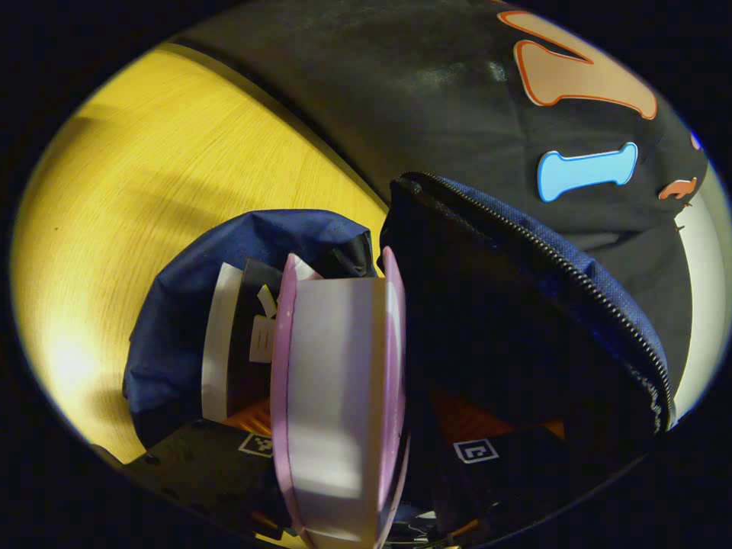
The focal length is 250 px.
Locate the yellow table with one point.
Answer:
(138,191)

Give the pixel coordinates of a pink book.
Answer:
(336, 381)

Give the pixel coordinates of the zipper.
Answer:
(555, 255)

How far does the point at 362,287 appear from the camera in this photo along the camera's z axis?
63 mm

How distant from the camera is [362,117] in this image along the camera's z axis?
0.835ft

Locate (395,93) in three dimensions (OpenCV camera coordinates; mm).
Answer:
(31, -237, 206)

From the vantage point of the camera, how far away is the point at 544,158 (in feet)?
0.961

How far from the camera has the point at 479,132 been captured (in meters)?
0.259

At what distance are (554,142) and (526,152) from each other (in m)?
0.061

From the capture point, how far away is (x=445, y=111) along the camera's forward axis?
229mm

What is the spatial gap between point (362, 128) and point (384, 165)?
88mm

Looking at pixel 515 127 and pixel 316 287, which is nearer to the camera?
pixel 316 287

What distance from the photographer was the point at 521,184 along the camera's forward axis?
36.4 cm

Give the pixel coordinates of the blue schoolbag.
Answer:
[207, 252]

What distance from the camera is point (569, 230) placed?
490 mm

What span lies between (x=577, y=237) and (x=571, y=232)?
1.65 inches

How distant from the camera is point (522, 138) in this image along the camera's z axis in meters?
0.258

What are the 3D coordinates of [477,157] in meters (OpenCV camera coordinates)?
(0.171, -0.208, 0.311)

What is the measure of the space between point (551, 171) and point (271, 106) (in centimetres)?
48.2

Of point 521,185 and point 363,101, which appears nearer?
point 363,101
